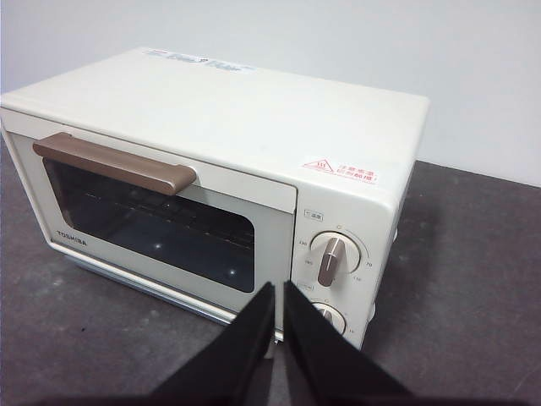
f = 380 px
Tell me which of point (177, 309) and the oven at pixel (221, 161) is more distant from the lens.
point (177, 309)
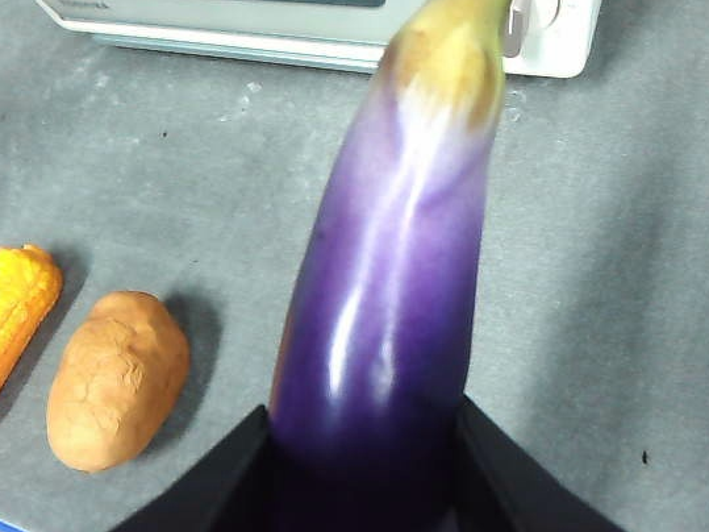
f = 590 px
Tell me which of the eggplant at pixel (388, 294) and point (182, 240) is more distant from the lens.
point (182, 240)
